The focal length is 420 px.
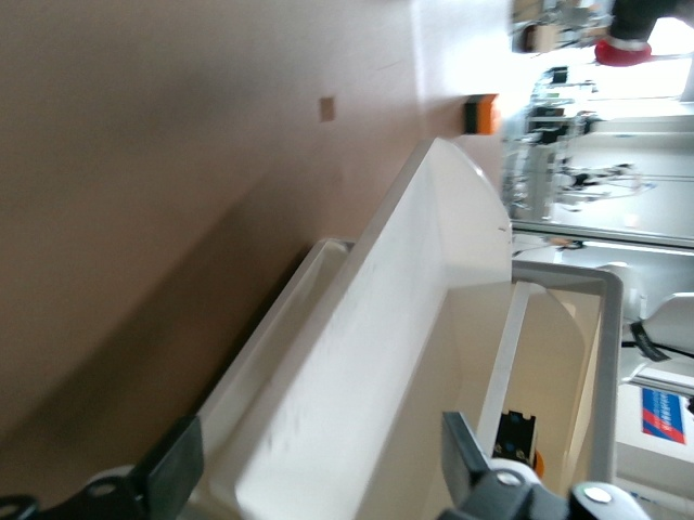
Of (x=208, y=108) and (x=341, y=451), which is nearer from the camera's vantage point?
(x=341, y=451)

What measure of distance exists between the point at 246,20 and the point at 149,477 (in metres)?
0.332

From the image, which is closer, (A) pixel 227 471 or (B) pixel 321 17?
(A) pixel 227 471

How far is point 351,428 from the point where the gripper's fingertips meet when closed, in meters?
0.101

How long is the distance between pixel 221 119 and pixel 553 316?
0.321 metres

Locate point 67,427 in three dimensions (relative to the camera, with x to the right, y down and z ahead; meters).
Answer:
(-0.167, 0.096, 0.246)

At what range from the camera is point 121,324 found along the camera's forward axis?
26.8 centimetres

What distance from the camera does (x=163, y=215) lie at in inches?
11.21

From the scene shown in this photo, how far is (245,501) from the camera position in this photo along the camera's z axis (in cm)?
18.0

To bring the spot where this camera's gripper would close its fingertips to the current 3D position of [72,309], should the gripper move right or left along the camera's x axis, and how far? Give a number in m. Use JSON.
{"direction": "left", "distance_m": 0.150}

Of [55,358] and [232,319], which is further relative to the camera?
[232,319]

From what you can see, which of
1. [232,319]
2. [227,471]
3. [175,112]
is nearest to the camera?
[227,471]

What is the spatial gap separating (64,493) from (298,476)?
0.152 metres

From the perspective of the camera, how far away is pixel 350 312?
234 mm

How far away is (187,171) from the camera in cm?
29.7

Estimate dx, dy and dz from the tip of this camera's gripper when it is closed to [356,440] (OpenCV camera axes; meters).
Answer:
(0.014, 0.048, 0.099)

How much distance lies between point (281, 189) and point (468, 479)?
1.064ft

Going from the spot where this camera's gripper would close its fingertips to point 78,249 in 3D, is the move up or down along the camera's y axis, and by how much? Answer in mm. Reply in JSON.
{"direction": "up", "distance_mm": 71}

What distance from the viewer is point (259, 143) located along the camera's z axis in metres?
0.360

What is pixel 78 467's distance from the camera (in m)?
0.255

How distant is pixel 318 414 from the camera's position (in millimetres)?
221

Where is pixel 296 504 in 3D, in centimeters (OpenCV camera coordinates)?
(-2.8, 12.3, 21.5)

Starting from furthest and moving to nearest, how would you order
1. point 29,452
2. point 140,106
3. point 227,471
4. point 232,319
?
1. point 232,319
2. point 140,106
3. point 29,452
4. point 227,471

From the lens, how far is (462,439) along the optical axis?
0.127 meters

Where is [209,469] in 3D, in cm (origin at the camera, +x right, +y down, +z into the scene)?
(-10.8, 15.8, 32.1)

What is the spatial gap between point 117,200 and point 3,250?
65 millimetres

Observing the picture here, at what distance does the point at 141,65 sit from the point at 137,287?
0.140m
